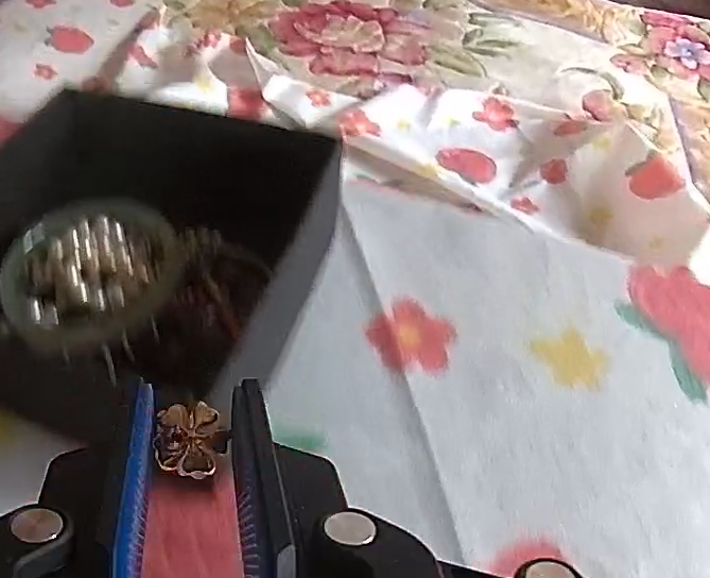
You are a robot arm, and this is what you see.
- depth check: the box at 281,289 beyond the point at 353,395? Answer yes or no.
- no
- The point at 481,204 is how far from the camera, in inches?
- 28.4 in
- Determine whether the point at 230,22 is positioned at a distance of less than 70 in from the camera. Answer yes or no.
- yes
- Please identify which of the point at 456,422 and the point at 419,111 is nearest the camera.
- the point at 456,422
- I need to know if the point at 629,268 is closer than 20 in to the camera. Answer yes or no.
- yes
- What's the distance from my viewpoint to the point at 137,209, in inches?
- 9.6 in
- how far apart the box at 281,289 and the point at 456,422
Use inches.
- 3.2 in
